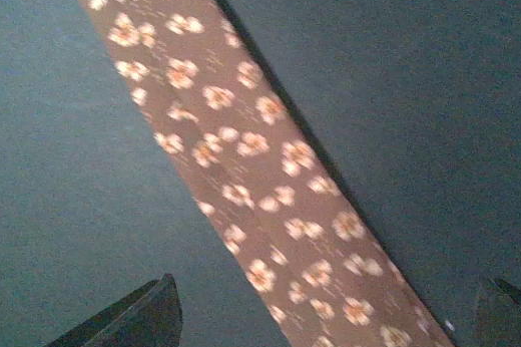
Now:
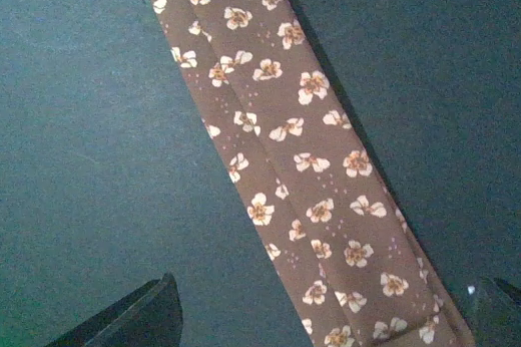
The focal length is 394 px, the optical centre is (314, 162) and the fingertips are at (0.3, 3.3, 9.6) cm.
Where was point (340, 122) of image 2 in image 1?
[326, 186]
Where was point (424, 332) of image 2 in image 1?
out of view
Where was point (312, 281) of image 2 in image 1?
[316, 338]
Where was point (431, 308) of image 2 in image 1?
out of view
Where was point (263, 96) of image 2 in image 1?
[250, 169]
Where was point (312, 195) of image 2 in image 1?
[307, 257]
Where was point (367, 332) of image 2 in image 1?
out of view
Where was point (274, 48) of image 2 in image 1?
[256, 123]
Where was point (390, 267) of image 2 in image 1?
[390, 321]
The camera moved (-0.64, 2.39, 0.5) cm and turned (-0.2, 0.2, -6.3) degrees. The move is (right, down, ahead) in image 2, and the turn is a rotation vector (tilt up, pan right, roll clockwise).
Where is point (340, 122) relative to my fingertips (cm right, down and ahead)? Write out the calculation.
Match in image 1: (326, 186)
Lens distortion: small
Without the rotation = (326, 186) rotated by (0.2, -0.2, 6.3) degrees = (322, 186)
Parallax in y = 186 - 122 = 64 px
Pixels from centre = 186 - 162 = 24 px
Depth = (focal length × move down - pixels from centre × move ahead) / parallax = (394 × 2.39 - 24 × 0.5) / 64 = (941.66 - 12) / 64 = 929.66 / 64 = 14.5 cm
Right of the camera = (x - centre x) × depth / focal length = (340 - 314) × 14.5 / 394 = 1.0 cm
Down from the camera = (y - centre y) × depth / focal length = (122 - 162) × 14.5 / 394 = -1.5 cm
Offset = (right, down, depth) - fingertips = (1.0, -1.5, 14.5) - (0.3, 3.3, 9.6) = (0.7, -4.8, 4.9) cm
Between the fingers? no
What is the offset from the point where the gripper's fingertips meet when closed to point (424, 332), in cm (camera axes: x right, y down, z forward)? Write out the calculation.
Match in image 1: out of view, so can't triangulate
Estimated depth ≈ 14.0 cm
Right of the camera = (x - centre x) × depth / focal length = (424 - 314) × 14.0 / 394 = 3.9 cm
Down from the camera = (y - centre y) × depth / focal length = (332 - 162) × 14.0 / 394 = 6.0 cm
Offset = (right, down, depth) - fingertips = (3.9, 6.0, 14.0) - (0.3, 3.3, 9.6) = (3.6, 2.7, 4.4) cm
Between the fingers? no
